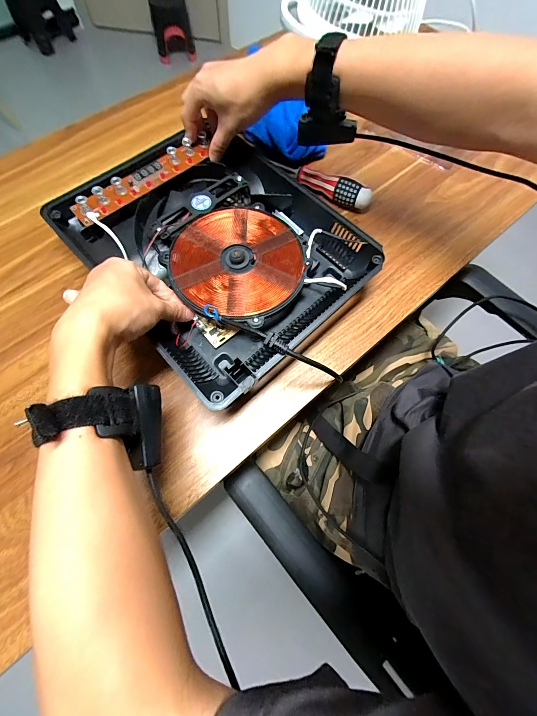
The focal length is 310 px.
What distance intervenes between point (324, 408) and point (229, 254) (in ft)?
1.043

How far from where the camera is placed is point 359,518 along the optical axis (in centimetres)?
45.4

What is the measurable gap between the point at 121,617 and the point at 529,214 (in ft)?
2.158

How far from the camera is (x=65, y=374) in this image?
20.3 cm

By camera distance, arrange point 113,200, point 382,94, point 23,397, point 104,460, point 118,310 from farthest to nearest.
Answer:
point 113,200 > point 23,397 > point 382,94 > point 118,310 > point 104,460

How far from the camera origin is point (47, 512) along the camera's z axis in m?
0.159

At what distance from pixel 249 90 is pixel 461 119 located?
8.80 inches

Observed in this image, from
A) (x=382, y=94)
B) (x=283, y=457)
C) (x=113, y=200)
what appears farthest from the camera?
(x=283, y=457)

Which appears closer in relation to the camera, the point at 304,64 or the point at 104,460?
the point at 104,460

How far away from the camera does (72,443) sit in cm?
18.3

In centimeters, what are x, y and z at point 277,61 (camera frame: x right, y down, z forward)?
(1.0, -31.7, 32.6)

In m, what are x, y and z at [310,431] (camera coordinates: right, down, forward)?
(0.070, 0.123, 0.512)

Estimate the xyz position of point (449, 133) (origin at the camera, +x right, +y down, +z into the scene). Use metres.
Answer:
(0.181, -0.224, 0.304)

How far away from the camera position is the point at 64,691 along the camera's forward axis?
0.134 metres

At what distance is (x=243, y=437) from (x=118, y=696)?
0.218 m

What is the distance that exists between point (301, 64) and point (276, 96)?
3.9cm

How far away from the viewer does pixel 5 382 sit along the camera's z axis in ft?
1.182

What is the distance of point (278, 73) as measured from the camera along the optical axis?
0.328 m

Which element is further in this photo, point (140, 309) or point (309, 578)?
point (309, 578)

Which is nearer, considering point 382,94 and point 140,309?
point 140,309

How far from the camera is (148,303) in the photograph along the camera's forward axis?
0.903ft

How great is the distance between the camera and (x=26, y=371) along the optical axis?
14.36 inches

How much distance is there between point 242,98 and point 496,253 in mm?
457
